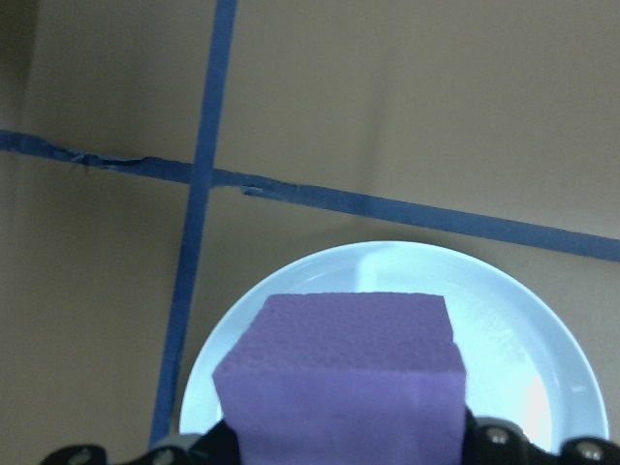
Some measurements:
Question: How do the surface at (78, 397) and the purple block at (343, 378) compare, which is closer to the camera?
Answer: The purple block at (343, 378)

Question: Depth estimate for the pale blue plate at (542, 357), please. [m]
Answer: About 0.209 m

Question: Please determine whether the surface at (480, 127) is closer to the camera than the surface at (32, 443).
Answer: Yes

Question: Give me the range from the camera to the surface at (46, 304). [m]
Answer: About 0.236 m

